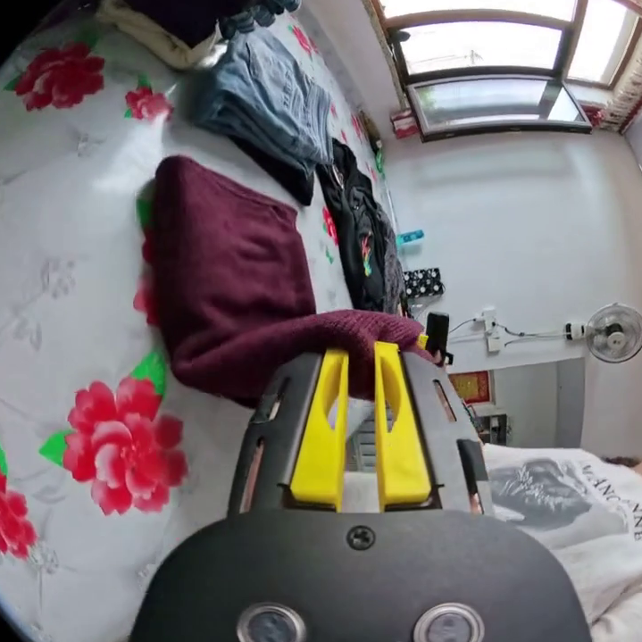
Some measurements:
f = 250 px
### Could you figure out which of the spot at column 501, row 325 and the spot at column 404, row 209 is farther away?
The spot at column 404, row 209.

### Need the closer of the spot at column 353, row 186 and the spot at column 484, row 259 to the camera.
The spot at column 353, row 186.

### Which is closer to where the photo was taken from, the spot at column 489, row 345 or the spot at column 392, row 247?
The spot at column 392, row 247.

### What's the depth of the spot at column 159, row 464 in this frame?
Roughly 0.22m.

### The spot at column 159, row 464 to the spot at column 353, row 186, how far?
Roughly 1.22m.

